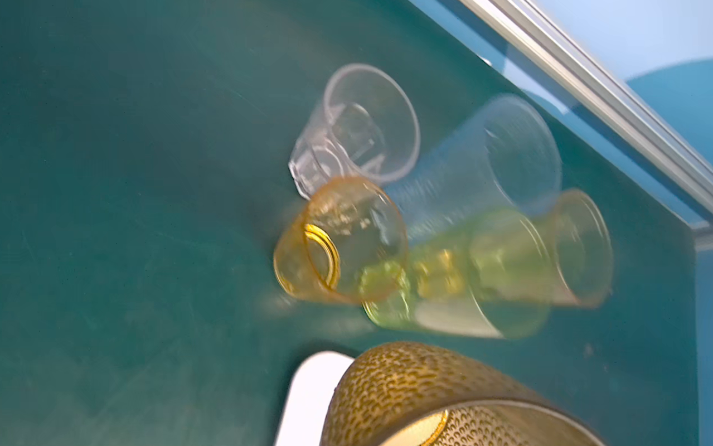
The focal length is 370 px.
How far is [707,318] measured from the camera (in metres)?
0.702

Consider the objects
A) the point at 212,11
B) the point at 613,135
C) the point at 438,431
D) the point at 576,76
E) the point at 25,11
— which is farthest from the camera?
the point at 613,135

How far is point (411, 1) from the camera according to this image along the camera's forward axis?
1.596 ft

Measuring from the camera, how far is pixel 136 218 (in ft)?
0.868

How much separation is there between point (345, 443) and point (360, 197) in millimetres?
207

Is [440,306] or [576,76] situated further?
[576,76]

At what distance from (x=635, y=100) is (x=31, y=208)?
669mm

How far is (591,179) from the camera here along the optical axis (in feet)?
2.031

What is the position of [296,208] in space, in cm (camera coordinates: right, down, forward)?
(-5.6, -1.0, 33.8)

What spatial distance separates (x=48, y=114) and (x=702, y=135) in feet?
2.569

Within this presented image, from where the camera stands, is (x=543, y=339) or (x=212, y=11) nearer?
(x=212, y=11)

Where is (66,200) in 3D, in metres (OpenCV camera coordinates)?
(-0.203, -0.015, 0.244)

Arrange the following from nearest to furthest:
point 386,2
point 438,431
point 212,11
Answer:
point 438,431 → point 212,11 → point 386,2

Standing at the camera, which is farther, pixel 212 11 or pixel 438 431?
pixel 212 11

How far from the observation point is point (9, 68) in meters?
0.248

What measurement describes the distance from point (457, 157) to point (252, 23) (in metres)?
0.224

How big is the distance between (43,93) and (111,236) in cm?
10.4

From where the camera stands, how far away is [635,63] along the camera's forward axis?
0.535 m

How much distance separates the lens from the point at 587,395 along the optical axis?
498mm

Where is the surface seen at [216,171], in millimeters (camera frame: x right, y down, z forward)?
(-118, -38, 307)

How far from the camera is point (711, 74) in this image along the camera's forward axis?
534 mm

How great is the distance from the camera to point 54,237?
23.4 cm

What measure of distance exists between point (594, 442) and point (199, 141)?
0.305 meters
